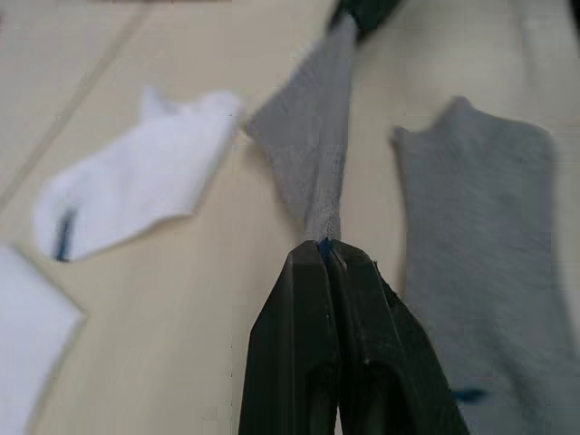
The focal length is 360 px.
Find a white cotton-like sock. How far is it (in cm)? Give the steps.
Location: (148, 178)
Edges: (56, 259), (229, 92)
Apparent size = √((229 − 56)² + (259 − 92)²) = 240 px
Real size ≈ 16.0 cm
Depth = focal length × real size / apparent size = 360 × 16.0 / 240 = 24.0 cm
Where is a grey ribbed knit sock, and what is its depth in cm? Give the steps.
Location: (486, 298)
Edges: (407, 279), (554, 261)
Apparent size = √((554 − 407)² + (279 − 261)²) = 148 px
Real size ≈ 7.3 cm
Depth = focal length × real size / apparent size = 360 × 7.3 / 148 = 17.8 cm
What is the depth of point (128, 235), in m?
0.207
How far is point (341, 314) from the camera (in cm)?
6.7
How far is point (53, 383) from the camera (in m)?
0.176
